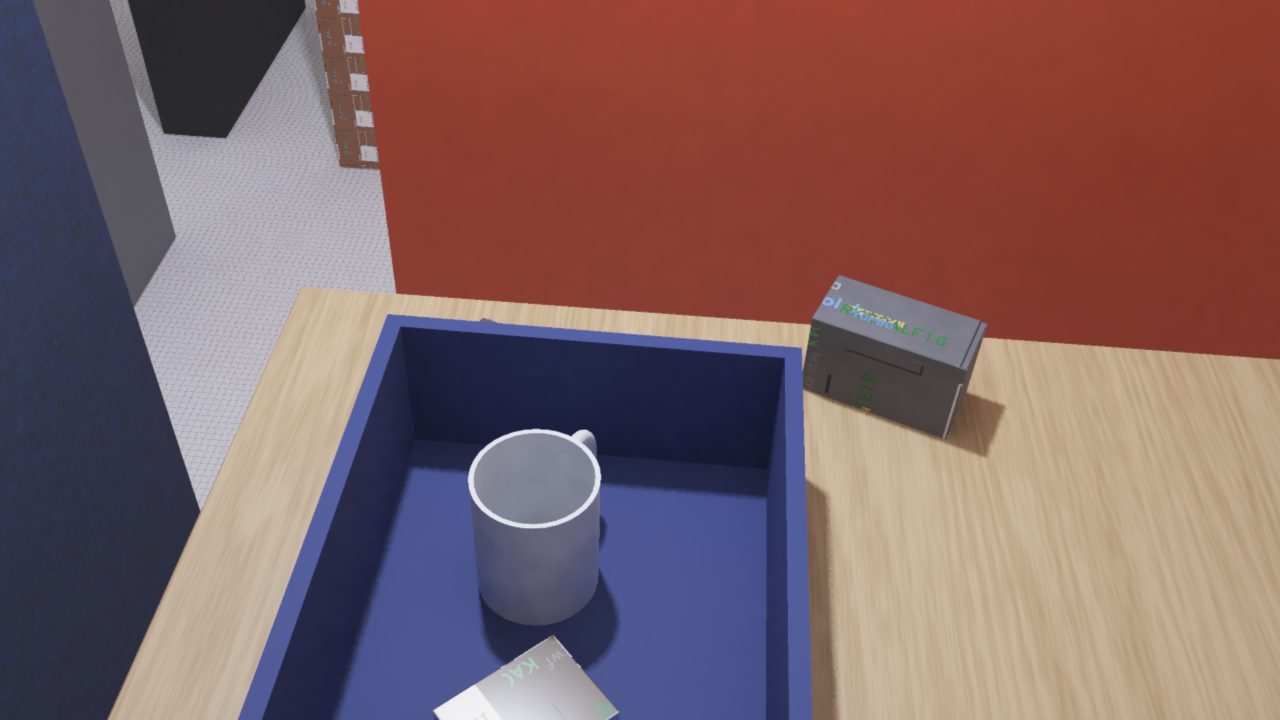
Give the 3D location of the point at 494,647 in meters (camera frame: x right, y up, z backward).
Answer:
(-0.097, -0.192, -0.795)

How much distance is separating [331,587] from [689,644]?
0.240m

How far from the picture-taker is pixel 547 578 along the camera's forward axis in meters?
0.775

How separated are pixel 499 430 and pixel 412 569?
0.132m

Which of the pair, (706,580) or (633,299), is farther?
(633,299)

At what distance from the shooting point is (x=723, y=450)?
912mm

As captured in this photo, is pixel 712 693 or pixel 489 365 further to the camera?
pixel 489 365

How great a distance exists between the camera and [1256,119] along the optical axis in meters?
1.231

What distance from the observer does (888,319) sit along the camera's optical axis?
944 millimetres

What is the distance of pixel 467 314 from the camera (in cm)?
104.8

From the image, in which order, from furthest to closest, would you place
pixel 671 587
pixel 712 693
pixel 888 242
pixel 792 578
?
1. pixel 888 242
2. pixel 671 587
3. pixel 712 693
4. pixel 792 578

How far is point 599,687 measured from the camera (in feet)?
2.544

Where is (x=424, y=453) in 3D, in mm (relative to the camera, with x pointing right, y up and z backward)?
(-167, -72, -921)

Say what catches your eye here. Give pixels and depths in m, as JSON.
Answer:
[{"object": "mug", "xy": [536, 555], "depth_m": 0.757}]

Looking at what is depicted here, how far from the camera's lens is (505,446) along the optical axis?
0.799m

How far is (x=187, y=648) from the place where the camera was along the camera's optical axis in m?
0.789

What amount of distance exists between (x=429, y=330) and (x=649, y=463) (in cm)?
20.0

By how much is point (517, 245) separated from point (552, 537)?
28.05 inches
